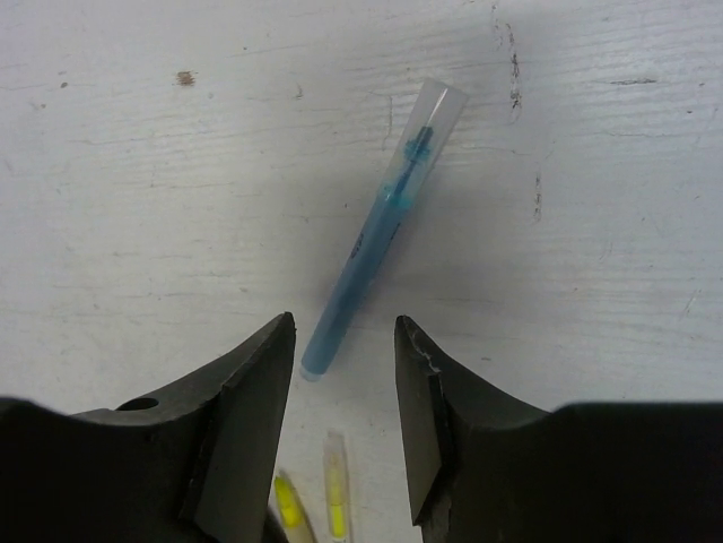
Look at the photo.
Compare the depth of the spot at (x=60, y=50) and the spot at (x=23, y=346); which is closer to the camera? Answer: spot at (x=60, y=50)
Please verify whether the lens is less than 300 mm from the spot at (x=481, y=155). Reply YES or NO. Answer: YES
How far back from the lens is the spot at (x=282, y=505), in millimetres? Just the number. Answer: 213
